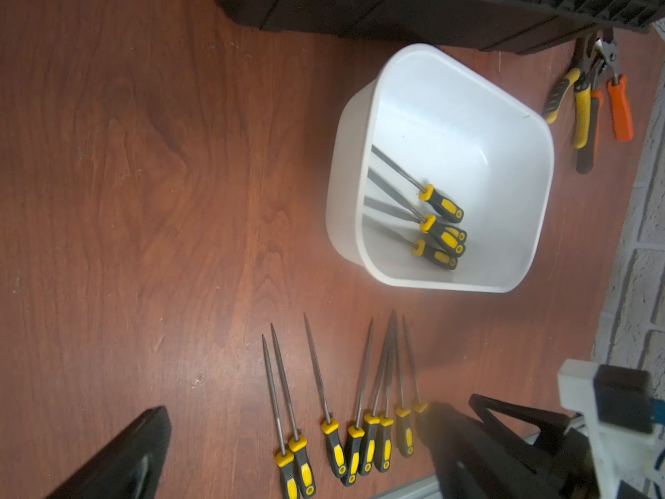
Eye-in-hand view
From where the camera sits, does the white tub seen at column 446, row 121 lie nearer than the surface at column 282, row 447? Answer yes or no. no
